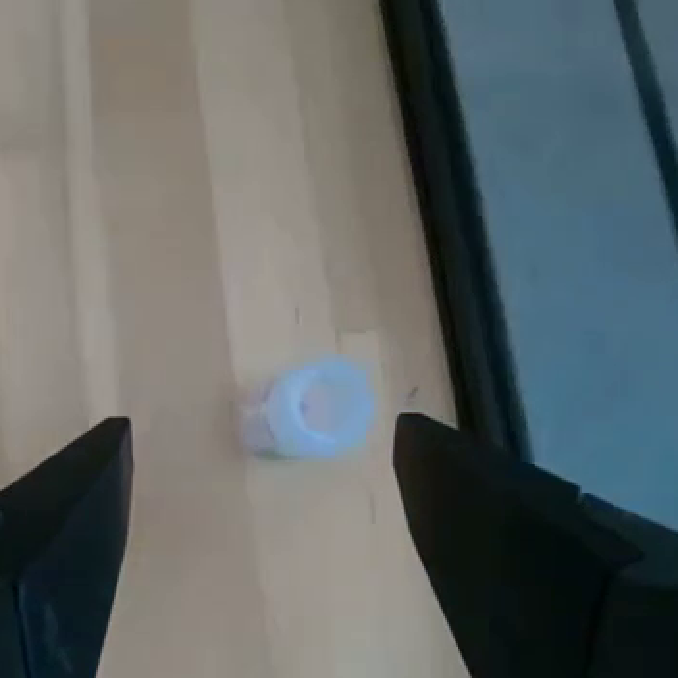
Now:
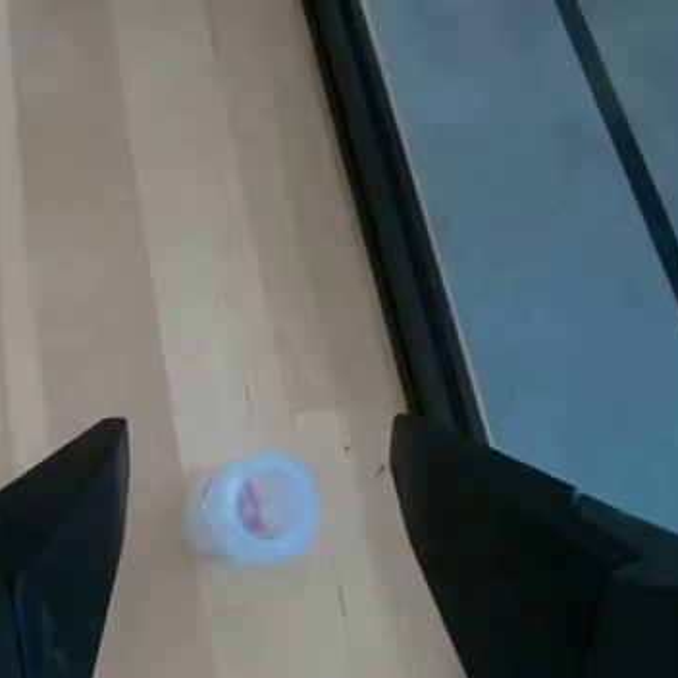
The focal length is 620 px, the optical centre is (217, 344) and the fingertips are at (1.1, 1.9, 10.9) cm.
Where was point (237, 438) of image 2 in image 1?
[288, 349]
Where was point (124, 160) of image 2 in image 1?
[190, 82]
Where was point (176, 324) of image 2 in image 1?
[234, 247]
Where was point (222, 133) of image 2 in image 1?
[286, 66]
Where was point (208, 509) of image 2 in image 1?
[259, 410]
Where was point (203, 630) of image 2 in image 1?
[247, 523]
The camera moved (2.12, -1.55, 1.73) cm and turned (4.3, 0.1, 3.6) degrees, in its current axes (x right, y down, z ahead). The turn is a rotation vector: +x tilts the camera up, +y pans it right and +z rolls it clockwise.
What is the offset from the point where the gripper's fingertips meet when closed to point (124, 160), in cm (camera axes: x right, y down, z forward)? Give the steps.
Match in image 1: (190, 82)
Lens distortion: small
With the camera's turn undone = (190, 82) rotated by (-4.3, -0.1, -3.6) degrees = (175, 137)
Parallax in x = 175 - 124 = 51 px
Pixels from centre = 175 - 217 = -42 px
Depth = (focal length * move right - pixels from centre * move ahead) / parallax = (620 * 2.12 - (-42) * 1.73) / 51 = (1314.4 - (-72.66)) / 51 = 1387.06 / 51 = 27.2 cm
Right of the camera = (x - centre x) * depth / focal length = (124 - 217) * 27.2 / 620 = -4.1 cm
Down from the camera = (y - centre y) * depth / focal length = (160 - 344) * 27.2 / 620 = -8.1 cm
Offset = (right, down, depth) - fingertips = (-4.1, -8.1, 27.2) - (1.1, 1.9, 10.9) = (-5.2, -10.0, 16.3) cm
Between the fingers? no
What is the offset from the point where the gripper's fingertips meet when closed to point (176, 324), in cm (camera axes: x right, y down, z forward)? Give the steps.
Match in image 1: (234, 247)
Lens distortion: small
With the camera's turn undone = (234, 247) rotated by (-4.3, -0.1, -3.6) degrees = (228, 293)
Parallax in x = 228 - 176 = 52 px
Pixels from centre = 228 - 217 = 11 px
Depth = (focal length * move right - pixels from centre * move ahead) / parallax = (620 * 2.12 - 11 * 1.73) / 52 = (1314.4 - 19.03) / 52 = 1295.37 / 52 = 24.9 cm
Right of the camera = (x - centre x) * depth / focal length = (176 - 217) * 24.9 / 620 = -1.6 cm
Down from the camera = (y - centre y) * depth / focal length = (324 - 344) * 24.9 / 620 = -0.8 cm
Offset = (right, down, depth) - fingertips = (-1.6, -0.8, 24.9) - (1.1, 1.9, 10.9) = (-2.7, -2.7, 14.0) cm
Between the fingers? no
